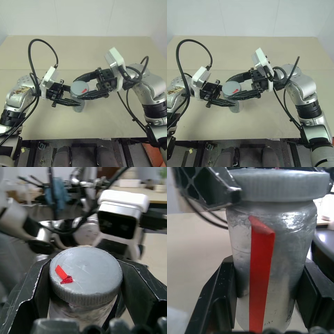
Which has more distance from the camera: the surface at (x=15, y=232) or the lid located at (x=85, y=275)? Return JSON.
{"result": "surface at (x=15, y=232)"}
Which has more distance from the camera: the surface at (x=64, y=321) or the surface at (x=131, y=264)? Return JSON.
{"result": "surface at (x=131, y=264)"}
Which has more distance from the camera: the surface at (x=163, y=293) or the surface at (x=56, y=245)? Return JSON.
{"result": "surface at (x=56, y=245)"}
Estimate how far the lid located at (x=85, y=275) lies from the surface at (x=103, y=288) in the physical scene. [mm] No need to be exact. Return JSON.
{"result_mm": 13}
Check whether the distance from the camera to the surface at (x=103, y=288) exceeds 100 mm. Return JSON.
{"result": false}
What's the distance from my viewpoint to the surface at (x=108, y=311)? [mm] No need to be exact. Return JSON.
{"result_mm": 87}
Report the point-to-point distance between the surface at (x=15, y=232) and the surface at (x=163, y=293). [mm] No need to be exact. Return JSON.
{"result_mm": 291}
